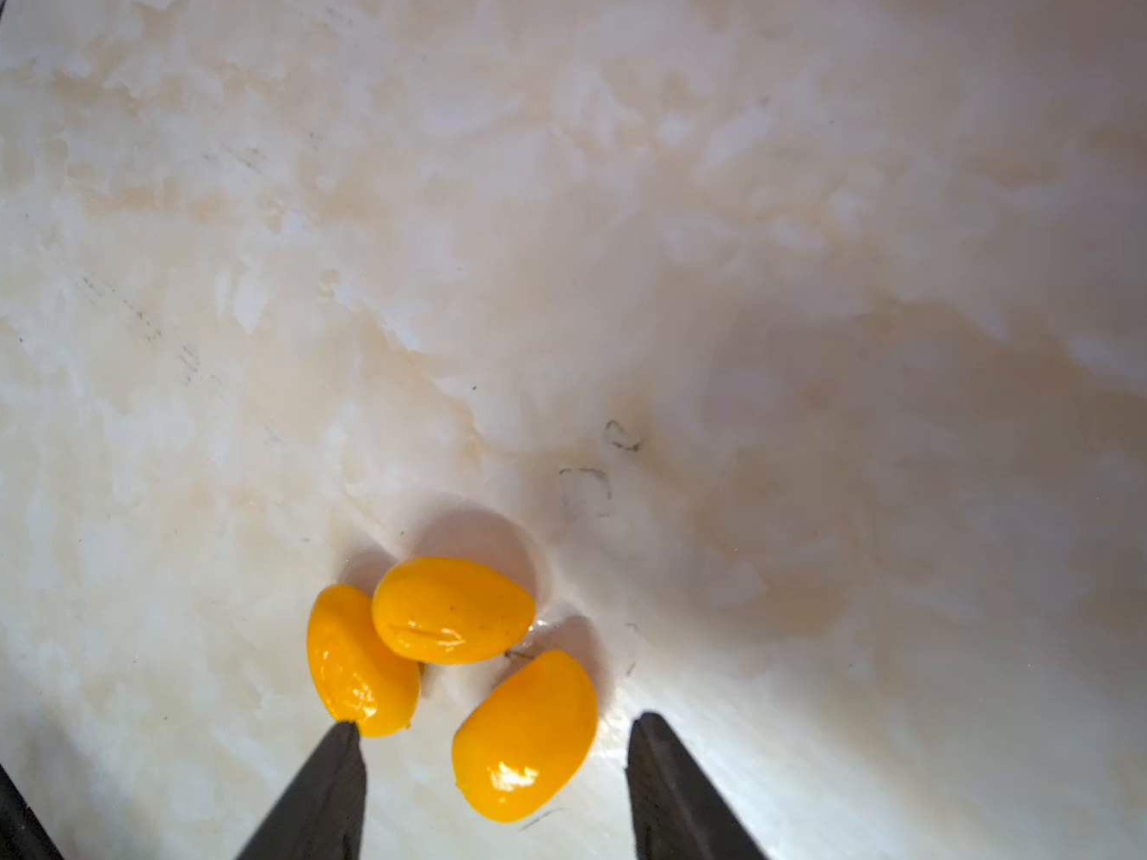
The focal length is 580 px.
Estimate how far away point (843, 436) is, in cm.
11.9
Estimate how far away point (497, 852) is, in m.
0.150
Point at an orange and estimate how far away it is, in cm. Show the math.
Position in the image: (521, 746)
Endpoints: (467, 800), (589, 678)
Size in the image = sqrt((589 - 467)^2 + (800 - 678)^2) = 173 px
Physical size: about 3.7 cm
Distance from the camera = focal length * physical size / size in the image = 580 * 3.7 / 173 = 12.4 cm
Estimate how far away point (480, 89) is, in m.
0.150
